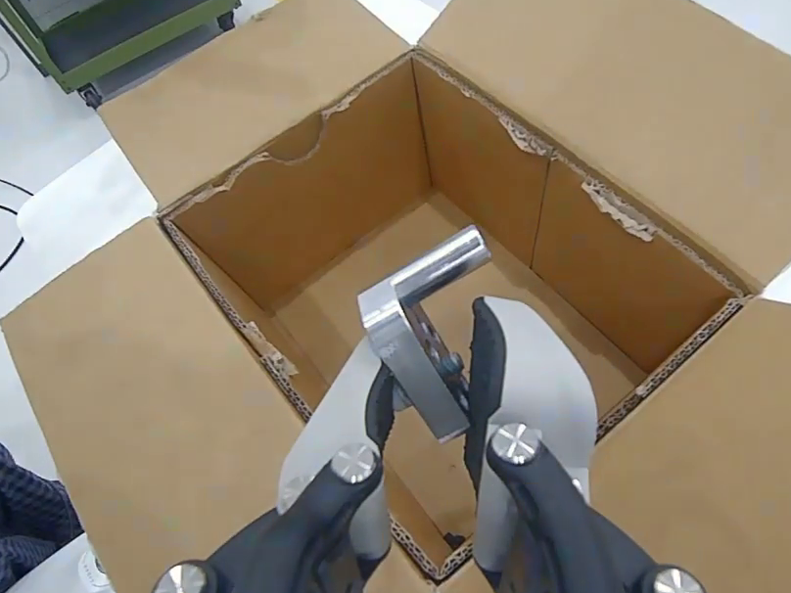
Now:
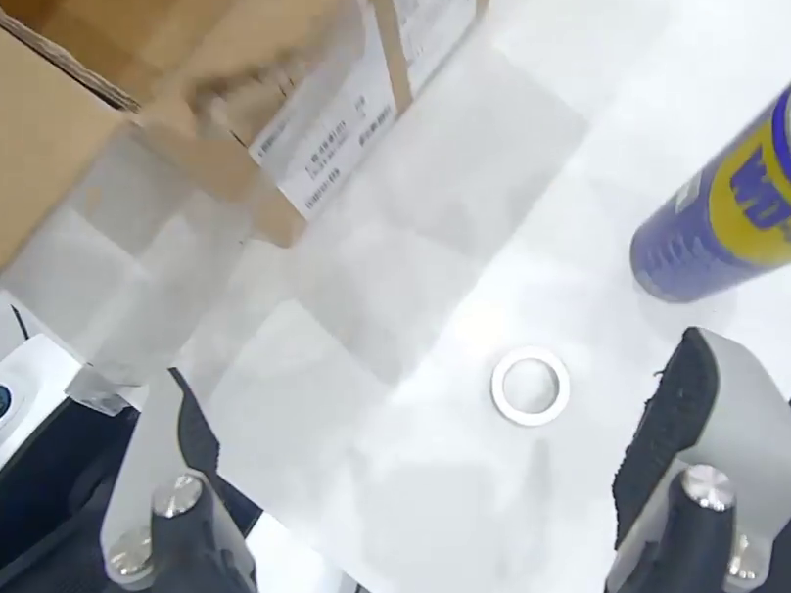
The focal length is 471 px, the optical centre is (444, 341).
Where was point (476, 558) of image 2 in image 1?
out of view
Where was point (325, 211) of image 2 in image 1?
hidden
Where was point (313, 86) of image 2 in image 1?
hidden
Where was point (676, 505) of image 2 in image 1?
on the gripper
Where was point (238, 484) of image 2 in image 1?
out of view
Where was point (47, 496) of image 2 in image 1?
out of view
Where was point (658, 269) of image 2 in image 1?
out of view
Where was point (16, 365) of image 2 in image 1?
hidden
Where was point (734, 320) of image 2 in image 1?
out of view
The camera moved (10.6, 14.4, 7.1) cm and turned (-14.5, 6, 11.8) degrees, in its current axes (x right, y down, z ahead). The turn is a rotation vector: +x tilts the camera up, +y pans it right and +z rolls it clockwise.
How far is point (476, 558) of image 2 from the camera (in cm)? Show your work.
Match in image 1: out of view, so can't triangulate
Depth ≈ 29.9 cm
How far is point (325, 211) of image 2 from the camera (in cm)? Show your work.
Match in image 1: hidden, so can't triangulate
Depth ≈ 33.2 cm
